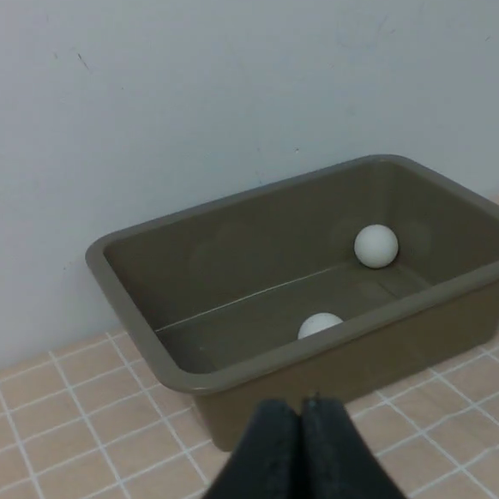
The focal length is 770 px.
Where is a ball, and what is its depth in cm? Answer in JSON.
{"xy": [376, 240], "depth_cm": 69.4}
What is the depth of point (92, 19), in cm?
55.8
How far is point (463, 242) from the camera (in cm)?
63.5
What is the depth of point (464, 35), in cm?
72.3
